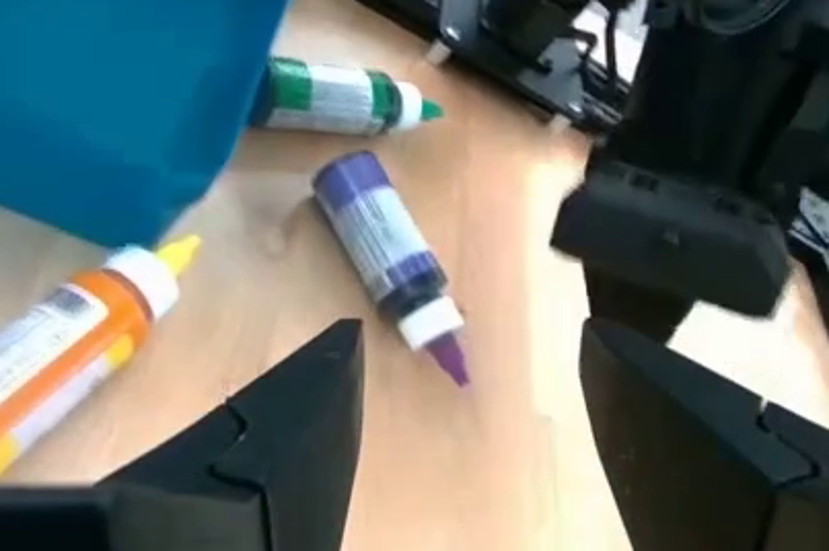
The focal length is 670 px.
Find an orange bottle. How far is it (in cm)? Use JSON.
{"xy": [7, 369], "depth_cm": 19.3}
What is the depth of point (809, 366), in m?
0.529
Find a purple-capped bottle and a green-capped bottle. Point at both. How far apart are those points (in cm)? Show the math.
Purple-capped bottle: pixel (387, 260), depth ≈ 30.8 cm
Green-capped bottle: pixel (340, 95), depth ≈ 34.1 cm
Gap in the image plane ≈ 8.7 cm
Depth gap = 34.1 - 30.8 = 3.3 cm
Total distance = √(gap in the image plane² + depth gap²) = √(8.7² + 3.3²) = 9.3 cm
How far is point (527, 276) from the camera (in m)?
0.396
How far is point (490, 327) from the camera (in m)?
0.359
